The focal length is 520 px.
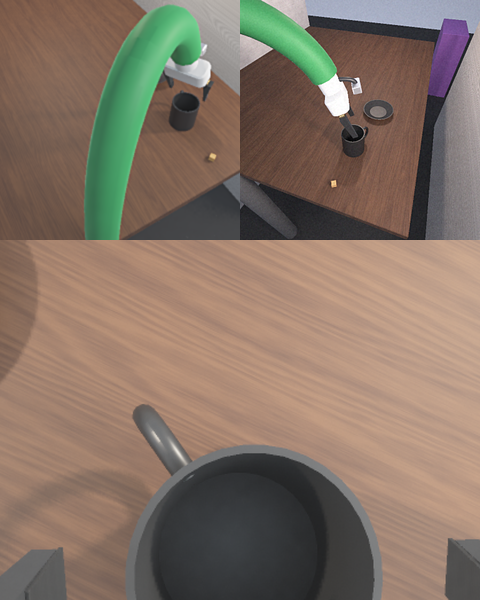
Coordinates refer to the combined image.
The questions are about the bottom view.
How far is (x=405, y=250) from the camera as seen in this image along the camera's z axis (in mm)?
308

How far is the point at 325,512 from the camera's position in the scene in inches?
8.99

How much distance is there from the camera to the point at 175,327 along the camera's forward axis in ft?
0.95

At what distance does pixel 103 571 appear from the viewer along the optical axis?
26.5 cm

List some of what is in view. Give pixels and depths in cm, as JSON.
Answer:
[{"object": "mug", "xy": [250, 570], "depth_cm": 26.6}]

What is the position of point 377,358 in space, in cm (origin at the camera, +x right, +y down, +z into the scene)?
(7.9, -3.5, 29.5)

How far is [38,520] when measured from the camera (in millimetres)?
268

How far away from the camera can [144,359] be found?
0.29 meters

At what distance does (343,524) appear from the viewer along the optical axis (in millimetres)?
206

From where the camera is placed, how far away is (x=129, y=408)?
281 millimetres
